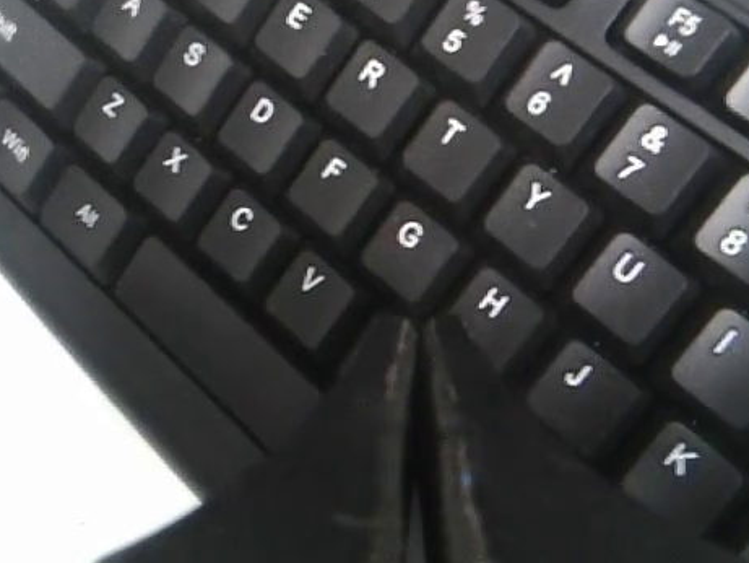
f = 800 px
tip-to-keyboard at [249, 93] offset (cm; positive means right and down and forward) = (-3.2, -3.7, +5.3)
